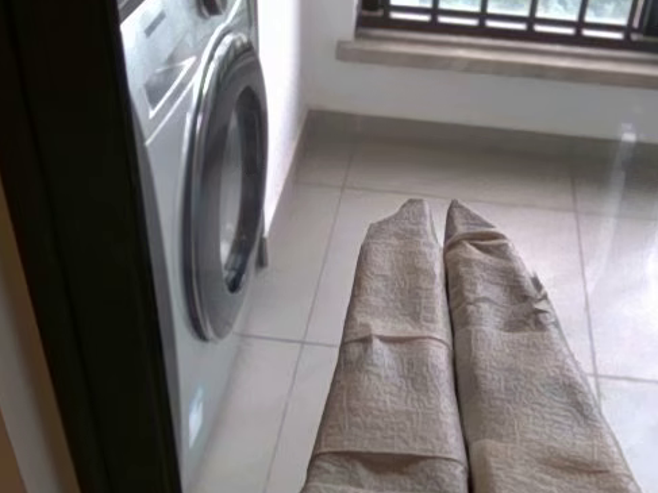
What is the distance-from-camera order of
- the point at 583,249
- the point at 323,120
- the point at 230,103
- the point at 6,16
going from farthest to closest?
1. the point at 323,120
2. the point at 583,249
3. the point at 230,103
4. the point at 6,16

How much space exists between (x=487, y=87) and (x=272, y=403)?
1.038 metres

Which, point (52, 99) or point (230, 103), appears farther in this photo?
point (230, 103)

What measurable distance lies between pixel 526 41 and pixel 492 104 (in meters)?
0.181

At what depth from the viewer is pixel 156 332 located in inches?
33.04

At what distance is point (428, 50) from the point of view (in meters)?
2.189

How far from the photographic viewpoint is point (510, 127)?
2267 millimetres

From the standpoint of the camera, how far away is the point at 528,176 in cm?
215.2

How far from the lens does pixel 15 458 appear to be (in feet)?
2.681

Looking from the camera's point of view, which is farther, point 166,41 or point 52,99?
point 166,41

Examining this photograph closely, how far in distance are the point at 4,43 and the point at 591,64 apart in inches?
69.63

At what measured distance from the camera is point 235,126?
1439mm

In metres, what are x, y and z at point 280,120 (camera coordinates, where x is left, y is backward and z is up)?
(0.099, -1.913, 0.263)

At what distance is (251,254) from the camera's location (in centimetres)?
152.5

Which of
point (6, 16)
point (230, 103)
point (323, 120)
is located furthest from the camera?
point (323, 120)

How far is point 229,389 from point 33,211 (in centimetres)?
89.7

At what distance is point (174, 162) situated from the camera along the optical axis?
1117 mm

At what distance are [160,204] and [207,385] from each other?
0.433 metres

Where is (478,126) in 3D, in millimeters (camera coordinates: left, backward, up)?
(-390, -2272, 303)

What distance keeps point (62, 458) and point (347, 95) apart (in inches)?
59.27

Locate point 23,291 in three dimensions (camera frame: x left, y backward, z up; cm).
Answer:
(27.0, -79.8, -4.2)

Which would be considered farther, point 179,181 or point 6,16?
point 179,181

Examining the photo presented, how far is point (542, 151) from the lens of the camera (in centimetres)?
222.0
